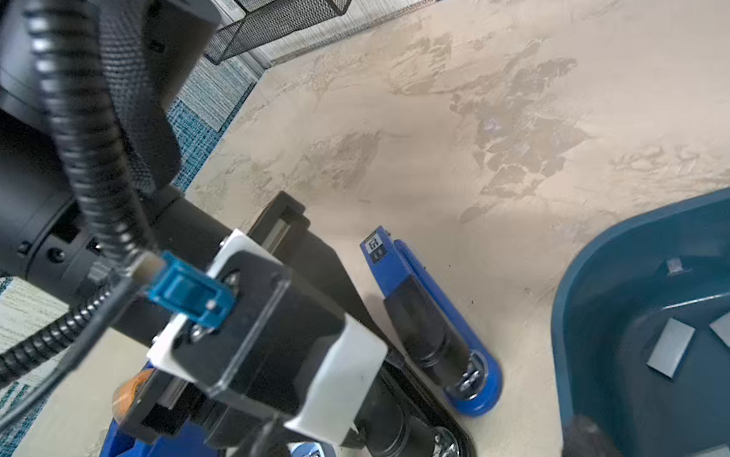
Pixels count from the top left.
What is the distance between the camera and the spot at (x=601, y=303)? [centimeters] around 20.0cm
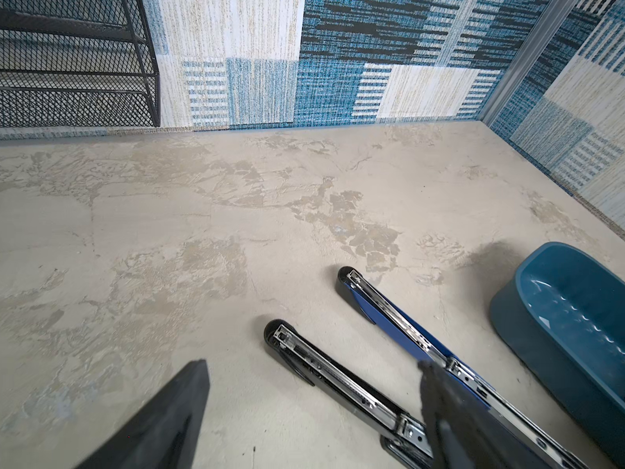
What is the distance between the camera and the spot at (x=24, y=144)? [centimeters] around 37.9cm
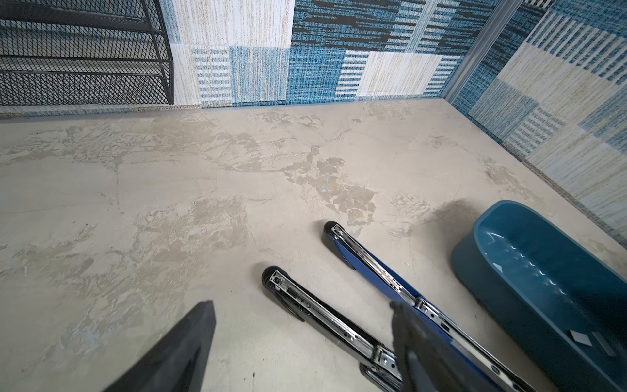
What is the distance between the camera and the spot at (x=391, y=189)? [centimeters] around 41.1cm
